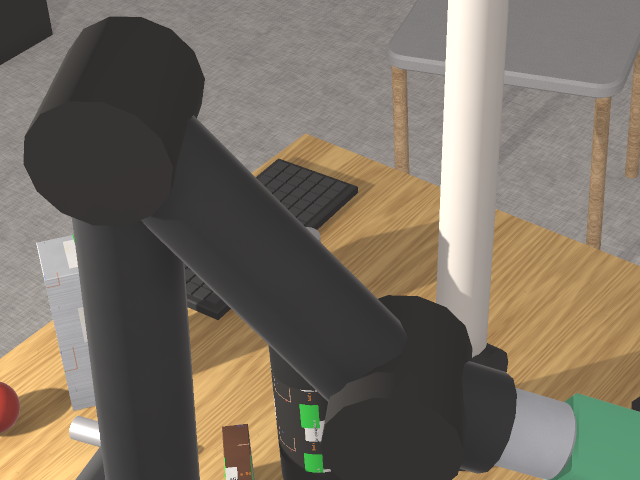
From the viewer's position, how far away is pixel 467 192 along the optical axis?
1.391 meters

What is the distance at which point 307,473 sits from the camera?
153.5cm

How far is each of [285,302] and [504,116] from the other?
249.7 centimetres

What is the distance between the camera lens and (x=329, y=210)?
1932 millimetres

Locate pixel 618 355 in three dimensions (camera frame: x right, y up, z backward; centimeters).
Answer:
(34.0, -13.1, -170.3)

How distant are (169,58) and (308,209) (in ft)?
3.279

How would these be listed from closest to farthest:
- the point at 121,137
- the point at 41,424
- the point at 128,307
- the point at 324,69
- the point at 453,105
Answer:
the point at 121,137, the point at 128,307, the point at 453,105, the point at 41,424, the point at 324,69

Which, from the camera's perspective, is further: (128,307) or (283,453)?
(283,453)

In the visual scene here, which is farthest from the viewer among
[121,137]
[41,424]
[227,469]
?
[41,424]

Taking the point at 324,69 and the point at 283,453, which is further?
the point at 324,69

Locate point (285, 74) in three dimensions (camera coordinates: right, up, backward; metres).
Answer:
(-0.083, 0.396, -3.579)

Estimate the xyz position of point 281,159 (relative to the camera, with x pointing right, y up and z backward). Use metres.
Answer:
(-0.052, 0.109, -2.029)

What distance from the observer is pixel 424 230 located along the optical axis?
6.261 feet

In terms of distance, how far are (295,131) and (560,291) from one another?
1.650 meters

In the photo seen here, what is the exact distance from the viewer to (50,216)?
3177mm

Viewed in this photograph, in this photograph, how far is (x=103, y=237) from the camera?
95.8 cm

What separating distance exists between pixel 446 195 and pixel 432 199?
554mm

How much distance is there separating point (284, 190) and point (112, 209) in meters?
1.048

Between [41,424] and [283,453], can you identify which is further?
[41,424]

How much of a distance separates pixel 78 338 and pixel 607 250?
159.3 cm

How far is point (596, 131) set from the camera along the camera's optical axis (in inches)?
105.20

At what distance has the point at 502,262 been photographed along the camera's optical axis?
6.063ft

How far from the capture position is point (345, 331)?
37.52 inches
